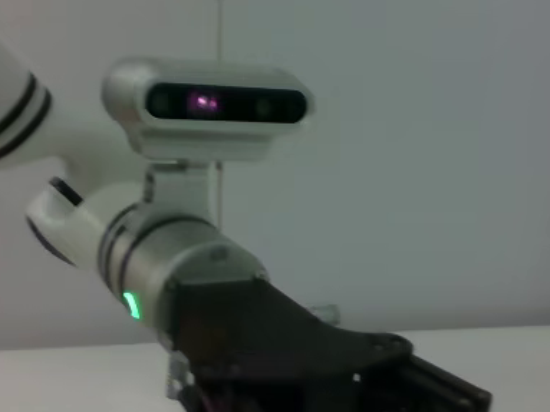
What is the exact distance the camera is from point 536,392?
0.693m

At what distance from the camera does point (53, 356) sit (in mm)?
741

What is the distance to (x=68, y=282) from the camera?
0.751 m

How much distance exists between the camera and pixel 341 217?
0.770m

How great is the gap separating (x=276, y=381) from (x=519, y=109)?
54.0cm

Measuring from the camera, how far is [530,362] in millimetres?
749

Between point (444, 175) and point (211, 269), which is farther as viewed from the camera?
point (444, 175)

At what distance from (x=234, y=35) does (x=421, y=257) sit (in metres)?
0.263

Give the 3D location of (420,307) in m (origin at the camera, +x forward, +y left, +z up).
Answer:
(0.804, -0.135, -0.095)

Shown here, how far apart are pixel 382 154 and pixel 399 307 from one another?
5.79 inches

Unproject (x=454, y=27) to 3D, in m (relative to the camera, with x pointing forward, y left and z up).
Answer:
(0.740, -0.154, 0.153)

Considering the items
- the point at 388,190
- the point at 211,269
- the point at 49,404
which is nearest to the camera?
the point at 211,269

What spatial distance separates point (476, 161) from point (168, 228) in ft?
1.446

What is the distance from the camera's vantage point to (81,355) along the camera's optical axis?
0.743 metres

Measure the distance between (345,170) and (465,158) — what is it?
11.1cm

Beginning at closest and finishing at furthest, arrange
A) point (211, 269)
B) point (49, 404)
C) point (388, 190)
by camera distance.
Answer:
point (211, 269), point (49, 404), point (388, 190)

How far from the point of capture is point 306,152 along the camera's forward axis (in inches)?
29.54

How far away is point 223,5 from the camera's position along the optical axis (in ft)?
2.319

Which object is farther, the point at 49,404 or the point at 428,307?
the point at 428,307

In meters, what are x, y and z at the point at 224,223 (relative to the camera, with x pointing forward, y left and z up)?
(0.754, 0.044, -0.015)

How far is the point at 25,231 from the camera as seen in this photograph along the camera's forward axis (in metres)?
0.734

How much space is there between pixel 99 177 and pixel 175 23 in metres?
0.283
